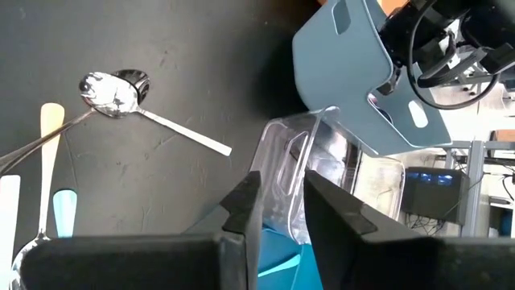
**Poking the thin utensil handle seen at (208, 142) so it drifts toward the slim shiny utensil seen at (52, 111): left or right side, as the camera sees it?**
right

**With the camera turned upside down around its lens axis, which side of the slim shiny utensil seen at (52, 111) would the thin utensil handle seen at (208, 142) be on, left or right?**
left

